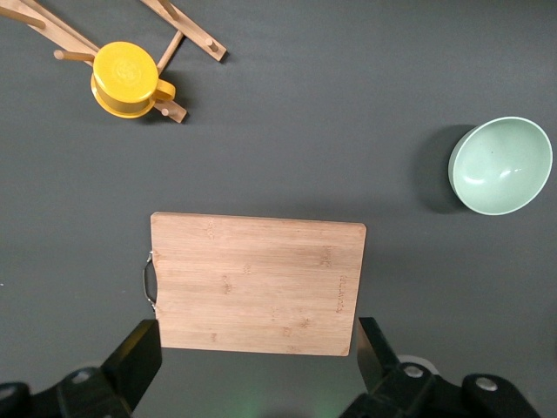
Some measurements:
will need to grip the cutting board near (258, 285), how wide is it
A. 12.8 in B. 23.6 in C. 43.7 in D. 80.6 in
A.
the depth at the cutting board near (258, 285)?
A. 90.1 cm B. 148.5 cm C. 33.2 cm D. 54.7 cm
D.
